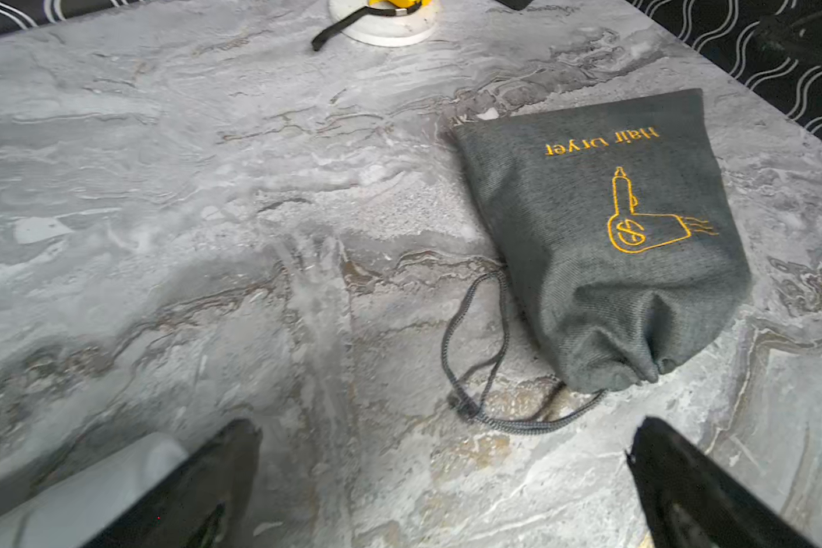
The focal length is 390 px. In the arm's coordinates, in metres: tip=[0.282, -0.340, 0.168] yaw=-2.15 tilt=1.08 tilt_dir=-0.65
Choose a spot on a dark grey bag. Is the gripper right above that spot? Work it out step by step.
Dark grey bag: pixel (596, 186)
Going straight down, the gripper lands at: (415, 484)
Error right in the picture ≈ 0.115 m
Error up in the picture ≈ 0.165 m
Picture right, in the arm's axes = (cos(yaw), sin(yaw)) = (cos(-2.15), sin(-2.15)) = (-0.547, -0.837)
Picture up, in the arm's axes = (-sin(yaw), cos(yaw)) = (0.837, -0.547)
Move = error right × picture right + error up × picture up = 0.115 × (-0.547, -0.837) + 0.165 × (0.837, -0.547) = (0.075, -0.187) m
New position = tip + move = (0.282, -0.340) + (0.075, -0.187) = (0.357, -0.527) m
Distance to move = √(0.075² + (-0.187)²) = 0.201 m
Lined up (within 0.02 m)? 0.201 ≥ 0.02, so no
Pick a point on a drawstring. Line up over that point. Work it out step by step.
Drawstring: pixel (472, 411)
Going straight down, the gripper lands at: (415, 484)
Error right in the picture ≈ 0.034 m
Error up in the picture ≈ 0.036 m
Picture right, in the arm's axes = (cos(yaw), sin(yaw)) = (cos(-2.15), sin(-2.15)) = (-0.547, -0.837)
Picture up, in the arm's axes = (-sin(yaw), cos(yaw)) = (0.837, -0.547)
Move = error right × picture right + error up × picture up = 0.034 × (-0.547, -0.837) + 0.036 × (0.837, -0.547) = (0.012, -0.048) m
New position = tip + move = (0.282, -0.340) + (0.012, -0.048) = (0.294, -0.388) m
Distance to move = √(0.012² + (-0.048)²) = 0.049 m
Lined up before the move (within 0.02 m)? 0.049 ≥ 0.02, so no
